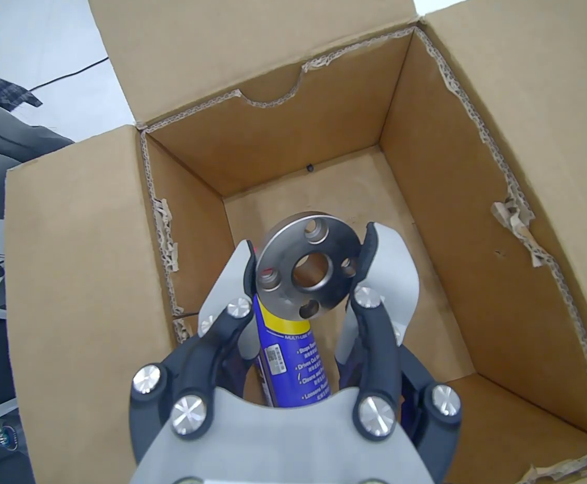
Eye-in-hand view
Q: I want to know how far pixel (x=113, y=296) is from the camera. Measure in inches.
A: 6.2 in from the camera.
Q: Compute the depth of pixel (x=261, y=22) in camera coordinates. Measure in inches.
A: Depth: 6.7 in.
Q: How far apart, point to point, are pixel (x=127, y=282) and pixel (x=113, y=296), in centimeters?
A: ~1.2 cm
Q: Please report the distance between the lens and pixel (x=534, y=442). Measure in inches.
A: Roughly 5.4 in.
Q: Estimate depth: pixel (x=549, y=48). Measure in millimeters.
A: Around 139 mm.
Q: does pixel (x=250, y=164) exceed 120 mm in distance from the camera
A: yes
